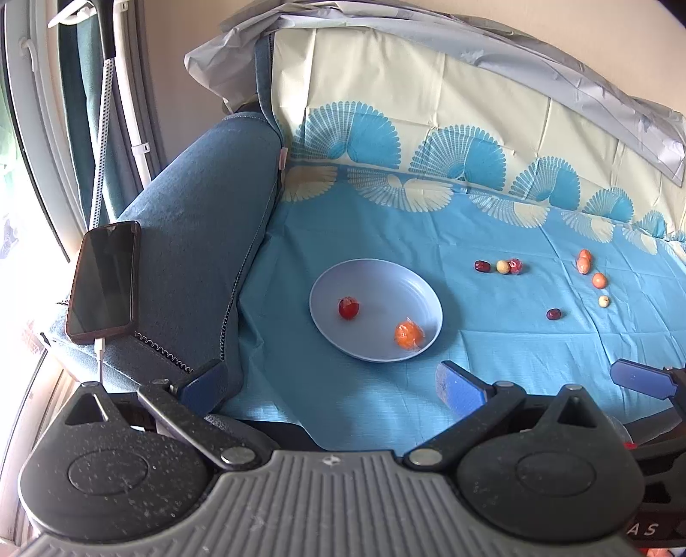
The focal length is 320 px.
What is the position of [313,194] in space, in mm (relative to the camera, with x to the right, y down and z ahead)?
(-49, -214, 728)

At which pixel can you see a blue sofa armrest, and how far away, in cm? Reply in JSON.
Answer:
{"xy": [202, 240], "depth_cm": 37.9}

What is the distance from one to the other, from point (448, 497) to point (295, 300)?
44.8 centimetres

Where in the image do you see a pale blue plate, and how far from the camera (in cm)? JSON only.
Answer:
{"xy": [386, 283], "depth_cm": 51.8}

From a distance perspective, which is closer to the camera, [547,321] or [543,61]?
[547,321]

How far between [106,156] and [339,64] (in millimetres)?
653

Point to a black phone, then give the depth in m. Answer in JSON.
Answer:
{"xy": [105, 281], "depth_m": 0.262}

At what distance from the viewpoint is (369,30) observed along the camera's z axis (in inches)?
22.01

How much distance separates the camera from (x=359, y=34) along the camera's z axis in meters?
0.567

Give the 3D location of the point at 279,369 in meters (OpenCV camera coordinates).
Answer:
(-0.070, 0.107, 0.396)

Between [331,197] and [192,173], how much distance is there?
350 millimetres

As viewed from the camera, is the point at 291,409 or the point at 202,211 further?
the point at 202,211

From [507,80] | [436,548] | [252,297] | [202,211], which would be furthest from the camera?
[507,80]

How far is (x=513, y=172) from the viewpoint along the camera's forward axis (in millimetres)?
726

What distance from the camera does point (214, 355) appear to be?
339 millimetres

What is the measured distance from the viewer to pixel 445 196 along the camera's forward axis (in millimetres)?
741

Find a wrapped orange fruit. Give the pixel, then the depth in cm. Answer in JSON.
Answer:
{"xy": [408, 334], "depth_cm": 41.8}

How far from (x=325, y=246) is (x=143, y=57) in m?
0.876

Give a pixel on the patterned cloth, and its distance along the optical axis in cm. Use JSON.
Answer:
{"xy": [429, 129], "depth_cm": 68.6}

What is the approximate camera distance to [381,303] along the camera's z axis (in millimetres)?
493

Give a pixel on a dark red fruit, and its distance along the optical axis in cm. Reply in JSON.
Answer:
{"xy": [481, 266], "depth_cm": 56.3}

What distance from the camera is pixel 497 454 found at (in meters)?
0.056

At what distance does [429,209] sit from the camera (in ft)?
2.308
